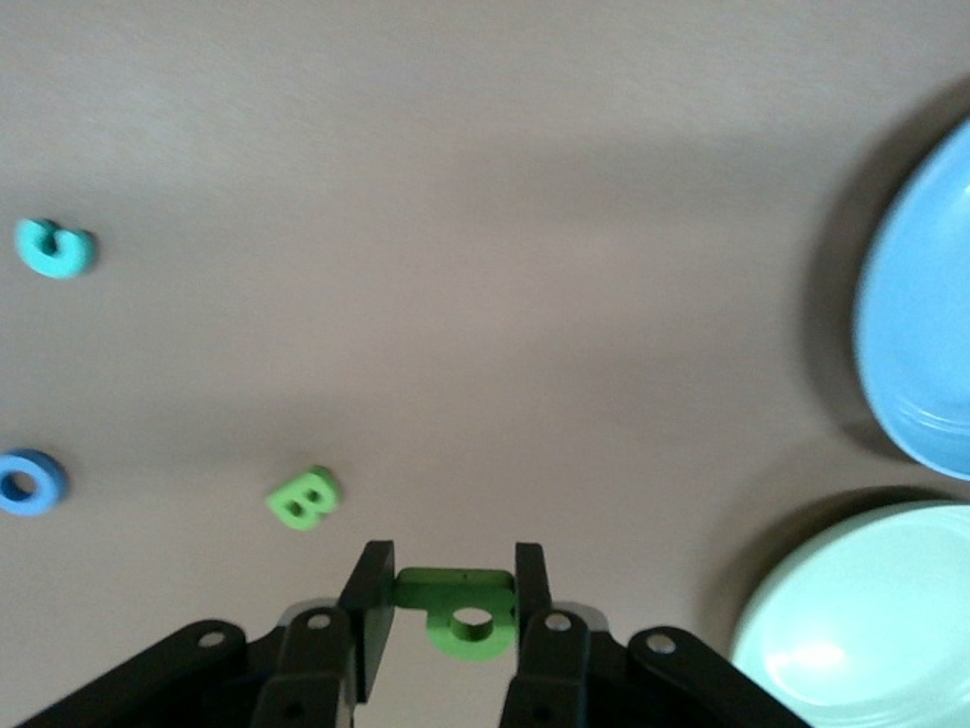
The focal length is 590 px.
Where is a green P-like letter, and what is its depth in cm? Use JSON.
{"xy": [300, 501], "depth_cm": 28.8}
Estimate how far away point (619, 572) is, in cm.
32.6
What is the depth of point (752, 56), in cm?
23.8
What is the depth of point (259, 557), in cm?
30.7
